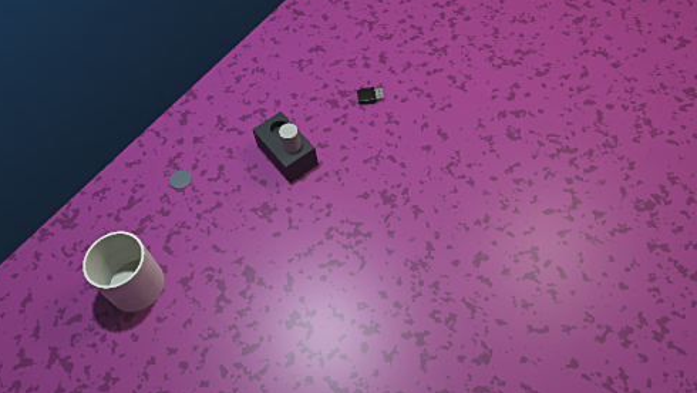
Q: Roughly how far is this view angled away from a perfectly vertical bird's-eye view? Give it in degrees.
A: Around 31°.
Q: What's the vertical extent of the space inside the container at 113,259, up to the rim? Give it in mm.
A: Around 55 mm.
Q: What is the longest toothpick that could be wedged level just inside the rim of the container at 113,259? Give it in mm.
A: Around 52 mm.
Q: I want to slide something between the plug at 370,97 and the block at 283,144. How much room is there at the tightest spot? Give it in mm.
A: Around 83 mm.
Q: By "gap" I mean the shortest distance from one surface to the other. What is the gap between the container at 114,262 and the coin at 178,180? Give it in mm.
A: Around 85 mm.
